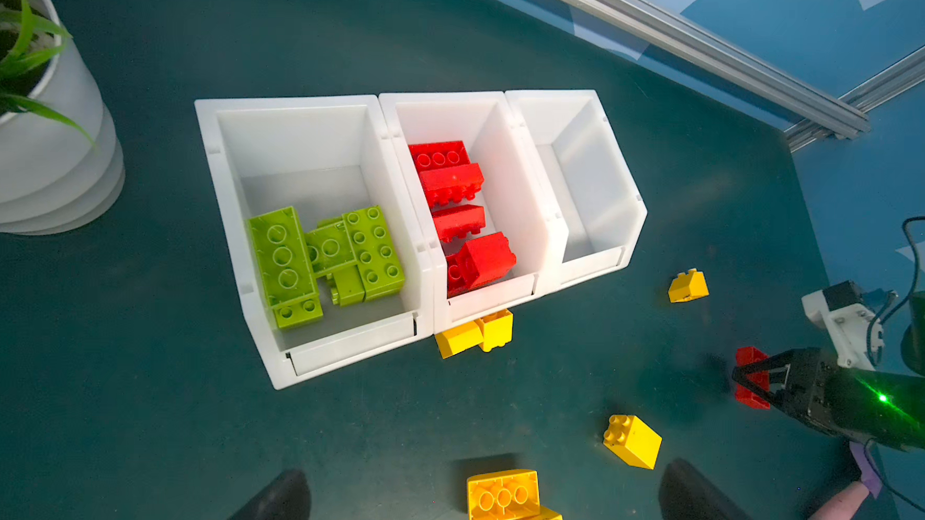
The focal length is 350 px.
Relative to the yellow brick at 633,441, is the gripper on the right or the left in this photo?
Left.

As pictured, are the gripper fingers to the right or the left of the yellow sloped lego at 504,500?
Left.

